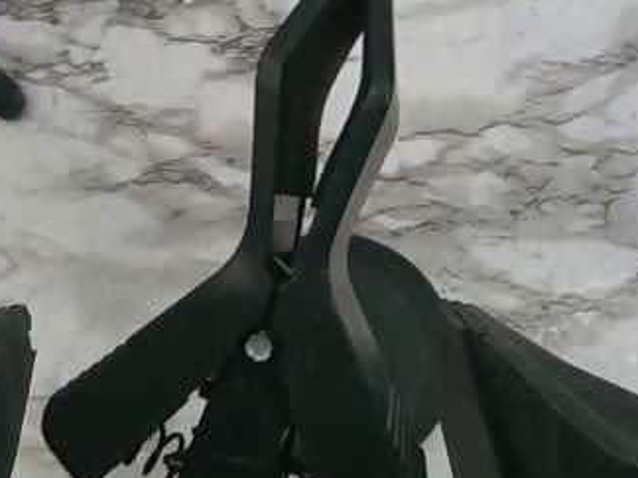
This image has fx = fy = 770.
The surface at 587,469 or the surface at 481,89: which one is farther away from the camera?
The surface at 481,89 sits farther back.
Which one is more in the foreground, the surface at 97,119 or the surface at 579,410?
The closer one is the surface at 579,410.
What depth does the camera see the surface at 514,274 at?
Around 35.7 centimetres.
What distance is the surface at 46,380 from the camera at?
I'd estimate 35.6 centimetres.
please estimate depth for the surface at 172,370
That's 15.8 centimetres.
